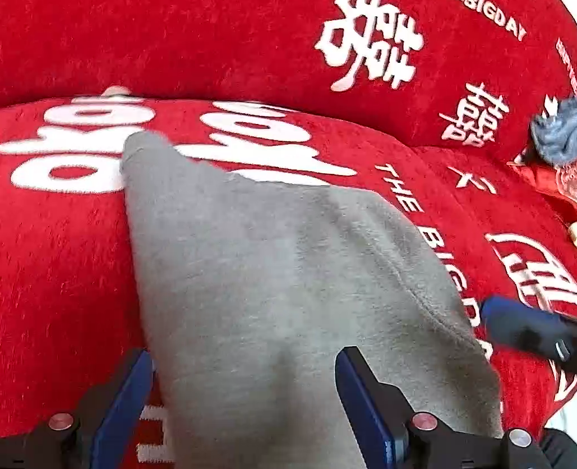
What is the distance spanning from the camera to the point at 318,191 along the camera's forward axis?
0.275m

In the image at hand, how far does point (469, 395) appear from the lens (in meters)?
0.171

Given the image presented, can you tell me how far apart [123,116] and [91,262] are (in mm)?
228

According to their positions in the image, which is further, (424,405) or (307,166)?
(307,166)

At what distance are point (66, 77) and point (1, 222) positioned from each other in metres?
0.241

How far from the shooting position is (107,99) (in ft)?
1.258

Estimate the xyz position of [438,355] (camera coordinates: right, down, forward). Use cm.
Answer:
(9.3, 7.0, 18.6)

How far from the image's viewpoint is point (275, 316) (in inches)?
6.68

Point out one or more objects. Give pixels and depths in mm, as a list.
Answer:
- folded garment (285, 329): 166 mm

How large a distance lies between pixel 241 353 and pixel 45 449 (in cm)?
10.2

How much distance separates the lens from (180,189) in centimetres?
21.5

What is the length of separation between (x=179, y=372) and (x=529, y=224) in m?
0.662

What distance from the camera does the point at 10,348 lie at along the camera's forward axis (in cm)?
14.3

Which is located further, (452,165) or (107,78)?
(452,165)

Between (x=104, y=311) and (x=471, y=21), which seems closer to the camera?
(x=104, y=311)

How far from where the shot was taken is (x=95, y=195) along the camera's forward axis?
24.7cm

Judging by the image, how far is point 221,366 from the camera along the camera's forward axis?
144 millimetres

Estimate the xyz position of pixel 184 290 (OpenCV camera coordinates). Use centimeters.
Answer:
(-5.2, 2.8, 16.6)
